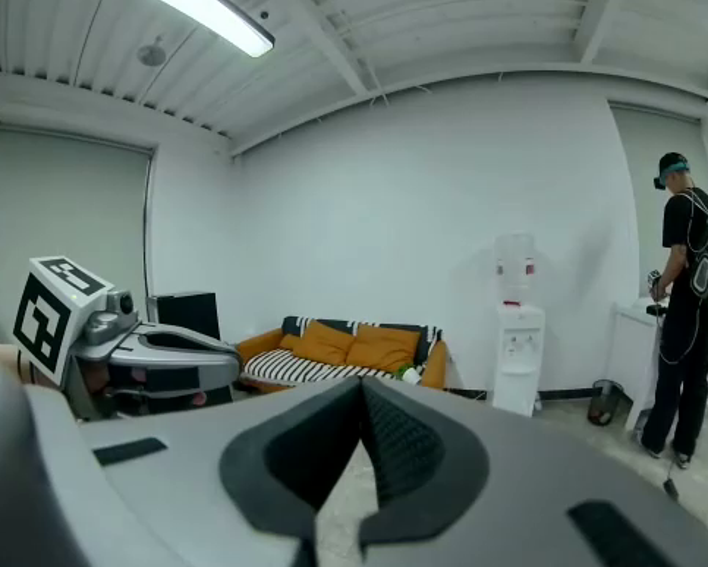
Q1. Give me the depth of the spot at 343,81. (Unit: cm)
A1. From the lens, the spot at 343,81 is about 172.4 cm away.

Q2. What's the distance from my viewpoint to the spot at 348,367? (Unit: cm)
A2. In camera coordinates, the spot at 348,367 has a depth of 179.6 cm.

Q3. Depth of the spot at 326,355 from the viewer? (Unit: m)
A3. The spot at 326,355 has a depth from the camera of 1.928 m.

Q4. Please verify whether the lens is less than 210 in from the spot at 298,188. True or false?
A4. True.

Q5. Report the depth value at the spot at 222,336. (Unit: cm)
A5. The range from the camera to the spot at 222,336 is 263.3 cm.

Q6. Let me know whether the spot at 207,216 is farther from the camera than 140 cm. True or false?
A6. True.

